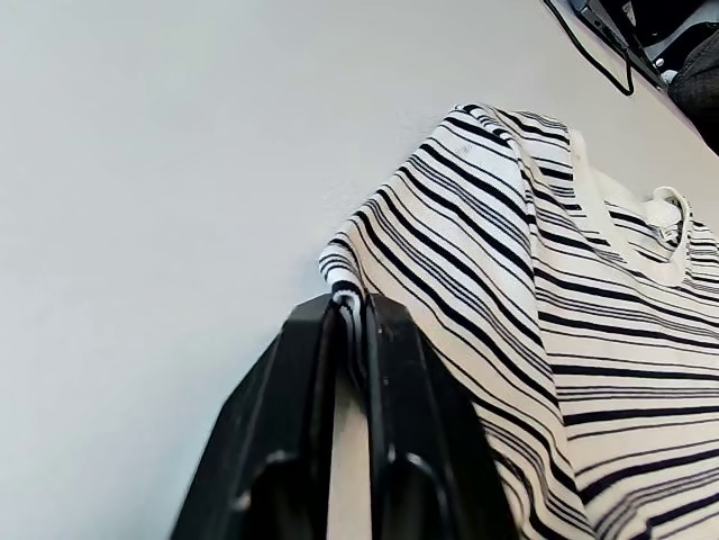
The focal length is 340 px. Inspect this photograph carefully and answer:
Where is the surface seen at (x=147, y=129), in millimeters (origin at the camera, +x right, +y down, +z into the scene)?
(-70, -52, 111)

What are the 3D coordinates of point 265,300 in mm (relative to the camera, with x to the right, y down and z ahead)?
(-29, 3, 103)

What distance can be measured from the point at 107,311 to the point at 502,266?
0.131 metres

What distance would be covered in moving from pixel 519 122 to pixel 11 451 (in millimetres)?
252

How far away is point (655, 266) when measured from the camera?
222mm

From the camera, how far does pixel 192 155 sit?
0.371 feet

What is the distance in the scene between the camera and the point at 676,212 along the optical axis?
0.262 meters

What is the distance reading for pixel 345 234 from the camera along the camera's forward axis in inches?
4.63

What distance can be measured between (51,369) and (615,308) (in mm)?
225

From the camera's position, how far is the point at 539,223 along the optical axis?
17.4 cm

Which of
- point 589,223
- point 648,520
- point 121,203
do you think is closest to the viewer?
point 121,203

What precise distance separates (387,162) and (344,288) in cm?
7.9

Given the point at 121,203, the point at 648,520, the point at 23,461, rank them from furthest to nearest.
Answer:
the point at 648,520, the point at 121,203, the point at 23,461

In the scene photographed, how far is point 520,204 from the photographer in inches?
5.99

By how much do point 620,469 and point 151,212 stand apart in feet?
0.665

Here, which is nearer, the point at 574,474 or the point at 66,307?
the point at 66,307

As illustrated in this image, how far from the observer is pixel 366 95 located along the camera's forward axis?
0.550 ft

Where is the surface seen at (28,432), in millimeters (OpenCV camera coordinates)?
(-71, 30, 71)

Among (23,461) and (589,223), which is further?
(589,223)

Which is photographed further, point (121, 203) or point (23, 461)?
point (121, 203)

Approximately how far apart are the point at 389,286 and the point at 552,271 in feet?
0.318

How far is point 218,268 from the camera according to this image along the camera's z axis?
101 millimetres

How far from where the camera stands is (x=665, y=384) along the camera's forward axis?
17.1 cm
